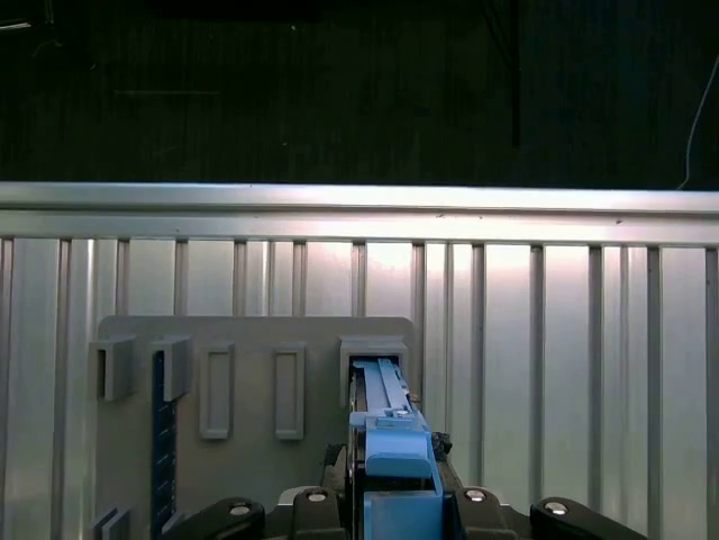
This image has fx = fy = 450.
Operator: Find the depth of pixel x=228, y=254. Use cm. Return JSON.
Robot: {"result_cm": 29.6}
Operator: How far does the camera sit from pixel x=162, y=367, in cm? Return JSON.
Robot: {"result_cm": 26.7}
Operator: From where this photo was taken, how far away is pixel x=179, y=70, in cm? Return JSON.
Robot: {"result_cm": 109.2}
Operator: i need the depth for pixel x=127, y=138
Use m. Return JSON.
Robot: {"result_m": 1.090}
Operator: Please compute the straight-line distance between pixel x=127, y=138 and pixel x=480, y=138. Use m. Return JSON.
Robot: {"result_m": 0.872}
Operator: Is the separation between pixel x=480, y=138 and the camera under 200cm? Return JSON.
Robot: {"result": true}
